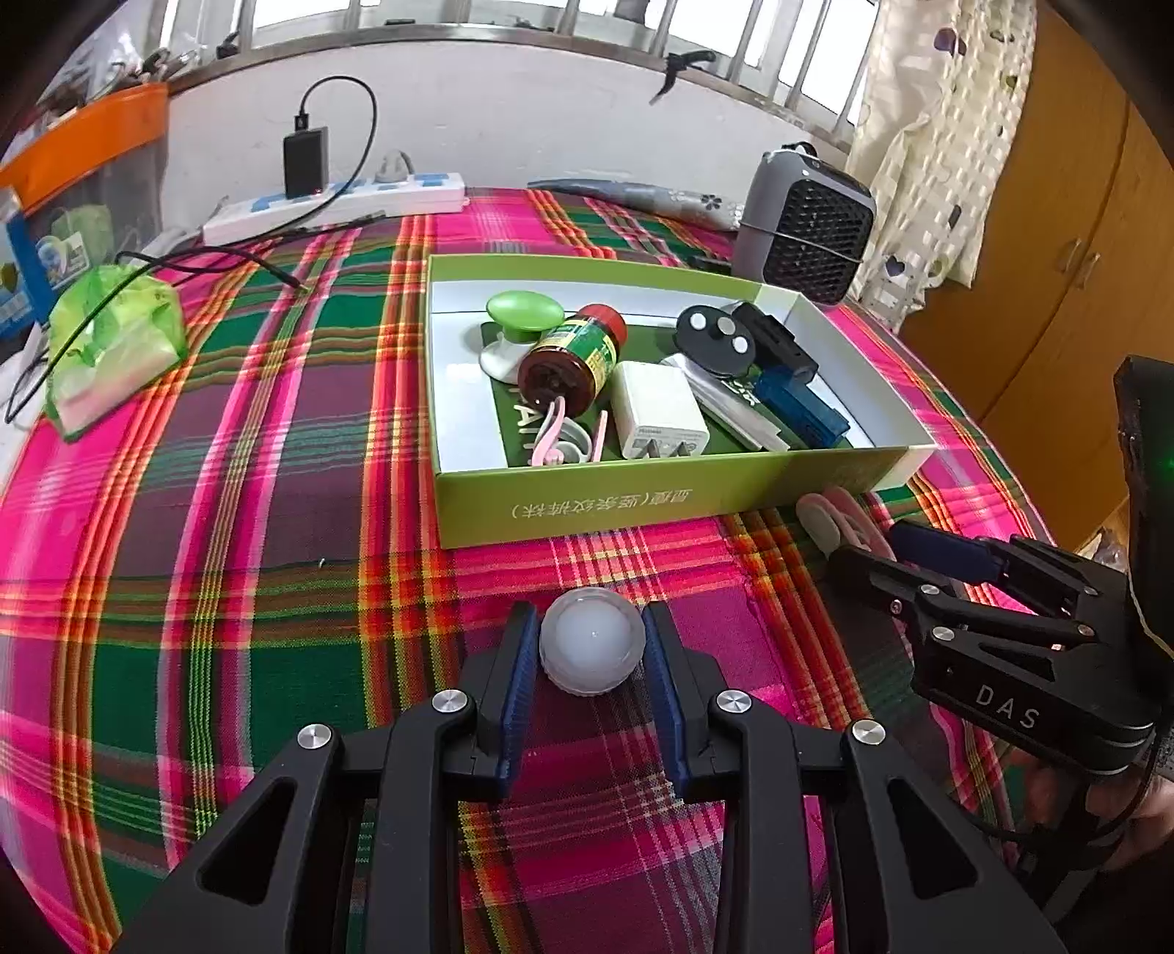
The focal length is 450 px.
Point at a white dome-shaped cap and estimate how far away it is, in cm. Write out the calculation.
Position in the image: (593, 650)
Edge pixels: (592, 587), (592, 696)
Size in pixels = 696 - 587 = 109 px
Actual size ≈ 2.9 cm
Distance = focal length * actual size / size in pixels = 450 * 2.9 / 109 = 12.0 cm
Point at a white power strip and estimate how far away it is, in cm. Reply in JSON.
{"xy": [334, 210], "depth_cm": 28.7}
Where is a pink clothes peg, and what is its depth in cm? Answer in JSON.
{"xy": [562, 441], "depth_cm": 16.1}
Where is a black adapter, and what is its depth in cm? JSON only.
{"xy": [305, 162], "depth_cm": 25.4}
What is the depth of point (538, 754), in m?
0.105
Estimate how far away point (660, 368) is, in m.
0.183
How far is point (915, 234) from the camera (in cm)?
63.2
